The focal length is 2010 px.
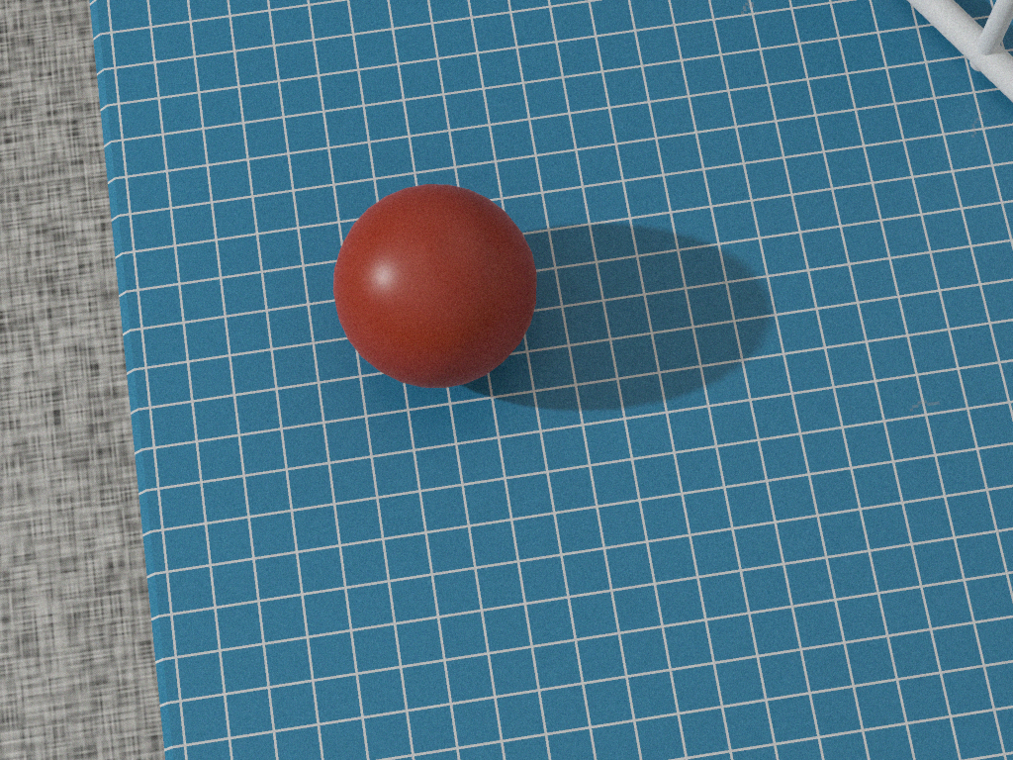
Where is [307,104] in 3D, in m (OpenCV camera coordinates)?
(-0.046, -0.063, 0.459)

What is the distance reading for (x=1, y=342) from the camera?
4.432ft

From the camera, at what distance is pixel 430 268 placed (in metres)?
0.40

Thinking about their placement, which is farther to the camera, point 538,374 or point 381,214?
point 538,374

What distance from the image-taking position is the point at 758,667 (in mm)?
418

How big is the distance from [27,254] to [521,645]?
1.02 meters

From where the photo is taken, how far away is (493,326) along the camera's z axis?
0.41m

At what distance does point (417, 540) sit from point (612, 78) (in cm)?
11.7

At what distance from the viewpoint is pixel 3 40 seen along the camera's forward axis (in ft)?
4.67

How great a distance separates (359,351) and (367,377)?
2.1 cm

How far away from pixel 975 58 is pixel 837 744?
158 mm

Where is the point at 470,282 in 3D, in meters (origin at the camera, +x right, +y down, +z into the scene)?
(-0.007, -0.020, 0.402)

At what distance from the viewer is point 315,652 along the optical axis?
419 millimetres

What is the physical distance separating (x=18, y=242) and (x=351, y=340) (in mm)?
1006

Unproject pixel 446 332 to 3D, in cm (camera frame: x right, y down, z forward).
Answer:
(-1.2, -0.9, 40.4)

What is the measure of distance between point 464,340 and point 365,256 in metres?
0.03

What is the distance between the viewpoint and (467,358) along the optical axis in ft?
1.34

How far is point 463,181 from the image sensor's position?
453 millimetres

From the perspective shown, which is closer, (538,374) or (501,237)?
(501,237)

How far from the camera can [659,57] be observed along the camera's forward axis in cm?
46.3
